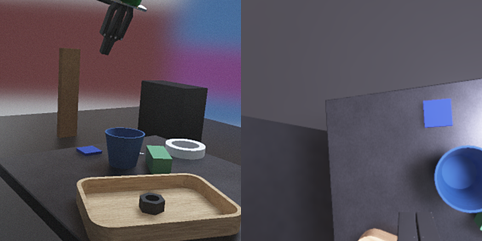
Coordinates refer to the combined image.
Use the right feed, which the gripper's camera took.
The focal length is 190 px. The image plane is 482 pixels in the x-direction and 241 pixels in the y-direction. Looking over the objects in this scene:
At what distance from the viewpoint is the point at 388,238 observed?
313 millimetres

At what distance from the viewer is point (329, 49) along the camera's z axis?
1.50 m

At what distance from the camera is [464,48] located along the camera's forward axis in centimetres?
119.1

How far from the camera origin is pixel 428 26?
4.227ft

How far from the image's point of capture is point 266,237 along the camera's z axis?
553 millimetres

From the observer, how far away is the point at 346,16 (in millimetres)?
1500

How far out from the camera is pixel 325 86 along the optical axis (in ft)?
4.83
